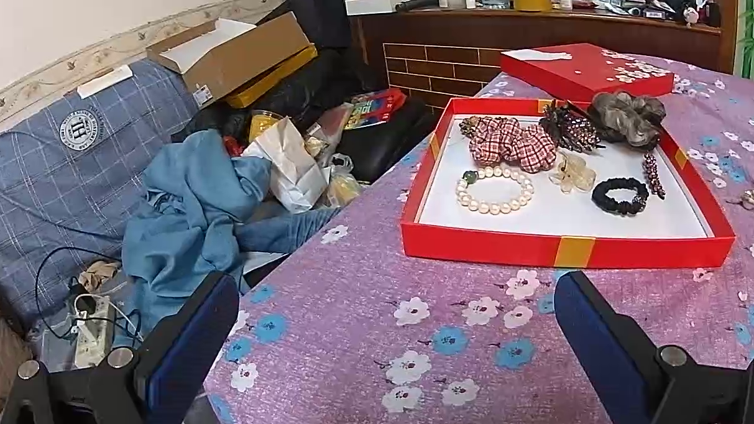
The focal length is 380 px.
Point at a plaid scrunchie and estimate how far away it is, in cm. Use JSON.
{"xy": [499, 140], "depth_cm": 35.9}
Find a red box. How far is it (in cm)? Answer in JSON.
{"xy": [592, 69], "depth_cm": 55.2}
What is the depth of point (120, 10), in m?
1.025
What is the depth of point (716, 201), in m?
0.238
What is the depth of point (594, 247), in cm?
23.4
